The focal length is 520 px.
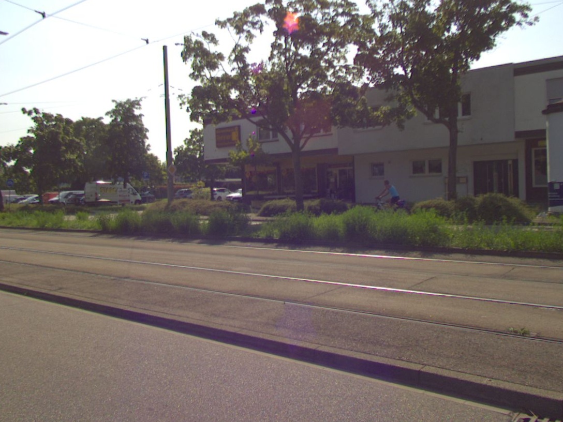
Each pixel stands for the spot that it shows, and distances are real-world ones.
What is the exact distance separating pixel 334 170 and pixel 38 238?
70.7 feet

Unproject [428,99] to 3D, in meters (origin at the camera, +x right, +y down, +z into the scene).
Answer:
(5.75, -4.27, 20.68)

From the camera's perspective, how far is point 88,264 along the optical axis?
1113 centimetres

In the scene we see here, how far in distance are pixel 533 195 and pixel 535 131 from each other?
372cm

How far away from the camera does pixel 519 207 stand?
1978cm

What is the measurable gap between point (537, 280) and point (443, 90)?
14.8 m

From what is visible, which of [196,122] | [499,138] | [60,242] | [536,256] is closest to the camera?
[536,256]

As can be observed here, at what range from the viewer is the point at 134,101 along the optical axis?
46542 millimetres

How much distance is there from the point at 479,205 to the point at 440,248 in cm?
1028

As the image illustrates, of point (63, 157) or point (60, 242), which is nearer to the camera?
point (60, 242)

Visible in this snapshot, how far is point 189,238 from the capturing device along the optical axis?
1558cm

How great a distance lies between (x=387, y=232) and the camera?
12.0 meters

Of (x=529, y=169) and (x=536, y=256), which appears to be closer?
(x=536, y=256)

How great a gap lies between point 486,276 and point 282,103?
678 inches

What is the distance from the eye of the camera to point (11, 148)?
4512 cm

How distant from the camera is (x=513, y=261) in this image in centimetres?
966

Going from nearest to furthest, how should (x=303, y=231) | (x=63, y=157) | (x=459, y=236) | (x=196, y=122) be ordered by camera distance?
(x=459, y=236), (x=303, y=231), (x=196, y=122), (x=63, y=157)

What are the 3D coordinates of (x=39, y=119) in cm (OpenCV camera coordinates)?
(-2191, -804, 4506)

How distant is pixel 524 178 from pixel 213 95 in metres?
16.8

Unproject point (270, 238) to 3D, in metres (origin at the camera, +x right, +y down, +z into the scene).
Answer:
(-0.30, 0.71, 13.84)

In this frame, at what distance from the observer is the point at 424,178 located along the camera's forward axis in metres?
31.2

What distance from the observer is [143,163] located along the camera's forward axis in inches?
1814

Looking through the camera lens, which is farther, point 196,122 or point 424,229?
point 196,122
